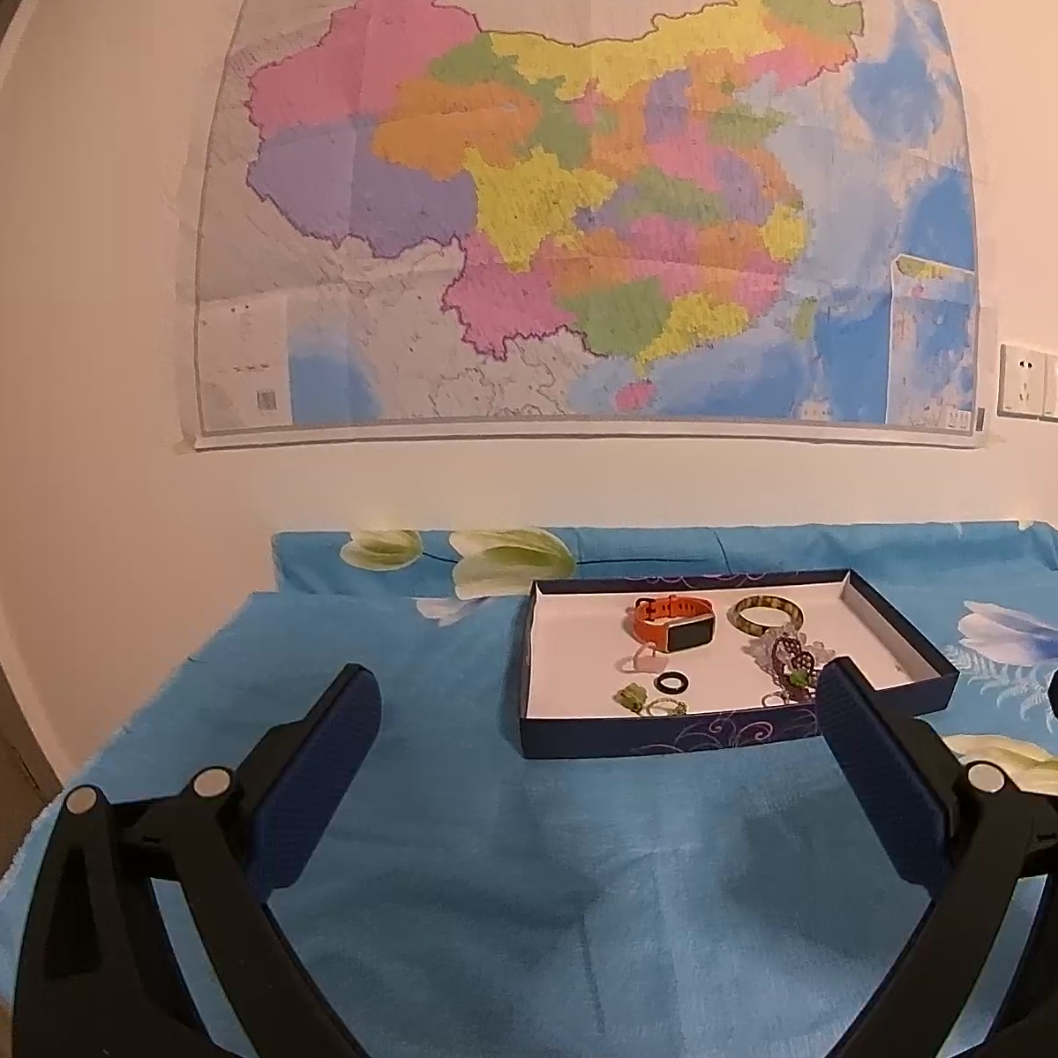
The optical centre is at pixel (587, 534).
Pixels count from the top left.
The camera defines the axes x right, y down, z forward. What's the position of the large map relative to it in inches?
0.3, -12.2, 17.6
Estimate the offset from the camera to the orange smartwatch in inches, expressed along x right, y down, z forward.
2.9, 3.6, 16.0
